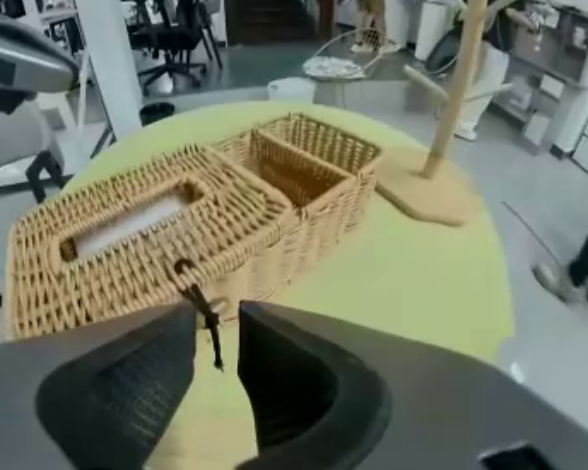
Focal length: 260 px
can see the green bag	no
estimated 3D distance, the spot at pixel (x=111, y=38) to the round yellow counter at pixel (x=429, y=272) (feet)	5.9
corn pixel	corn not visible
